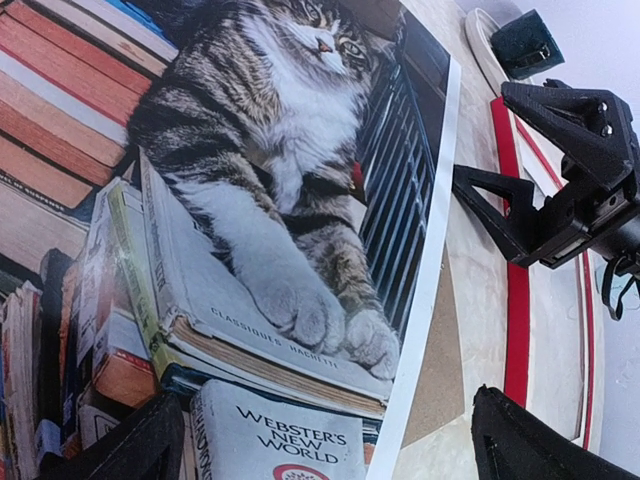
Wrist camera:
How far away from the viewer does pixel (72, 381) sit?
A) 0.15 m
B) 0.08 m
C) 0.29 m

B)

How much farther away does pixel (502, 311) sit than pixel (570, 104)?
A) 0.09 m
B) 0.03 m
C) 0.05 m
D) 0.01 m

A)

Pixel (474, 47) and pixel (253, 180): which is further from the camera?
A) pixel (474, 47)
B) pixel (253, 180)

A)

